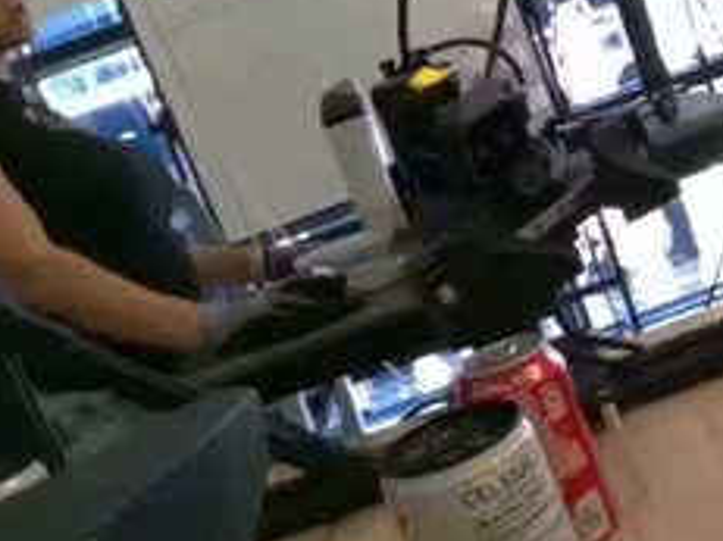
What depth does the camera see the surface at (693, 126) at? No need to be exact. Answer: about 115 cm
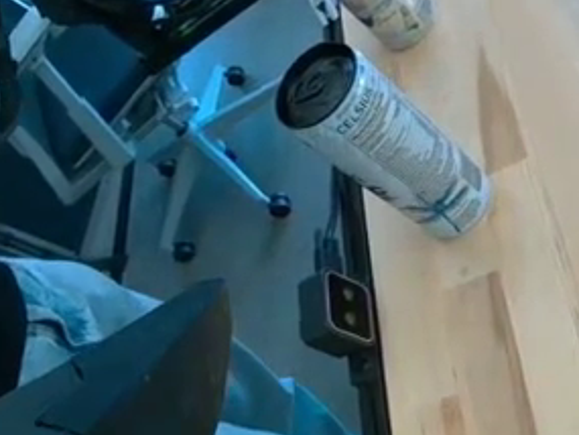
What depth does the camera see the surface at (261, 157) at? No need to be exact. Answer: about 203 cm
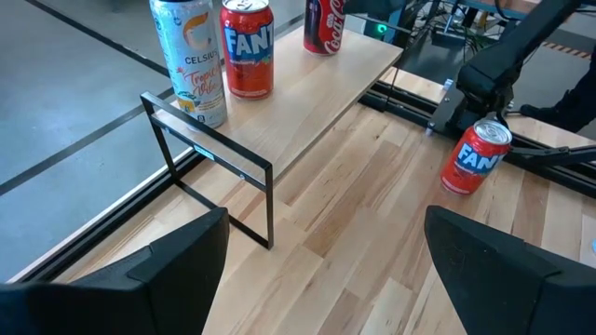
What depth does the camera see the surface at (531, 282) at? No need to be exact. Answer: about 6 cm
